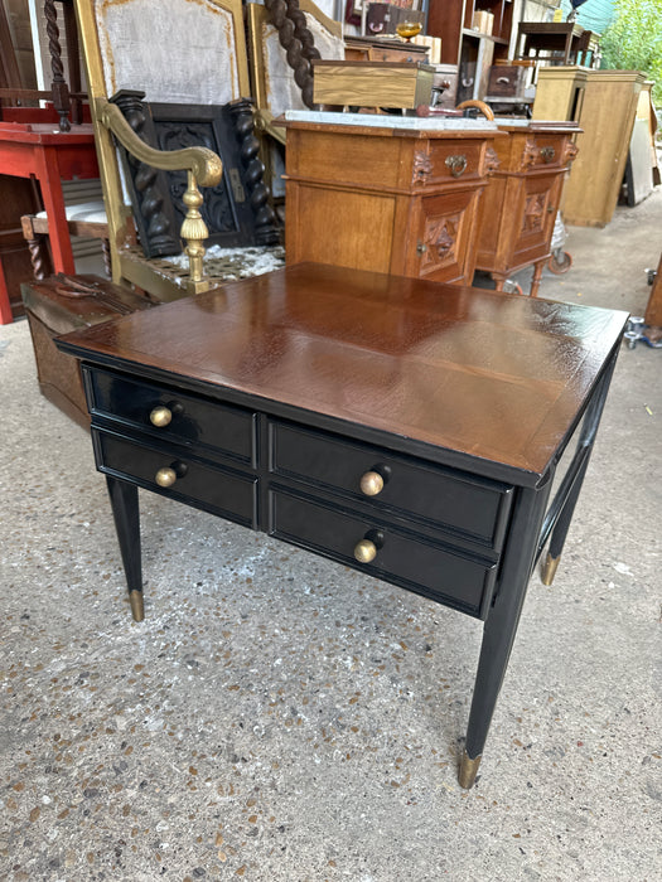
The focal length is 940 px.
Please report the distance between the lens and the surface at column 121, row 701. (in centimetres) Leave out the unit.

147.4

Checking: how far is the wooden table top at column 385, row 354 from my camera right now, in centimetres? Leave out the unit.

138.0

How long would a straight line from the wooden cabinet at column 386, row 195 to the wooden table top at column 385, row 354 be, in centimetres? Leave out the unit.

79.3

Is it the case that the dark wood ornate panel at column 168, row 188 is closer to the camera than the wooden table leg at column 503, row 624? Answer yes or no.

no

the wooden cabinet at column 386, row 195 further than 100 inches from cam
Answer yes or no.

no

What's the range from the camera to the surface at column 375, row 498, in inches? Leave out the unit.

48.5

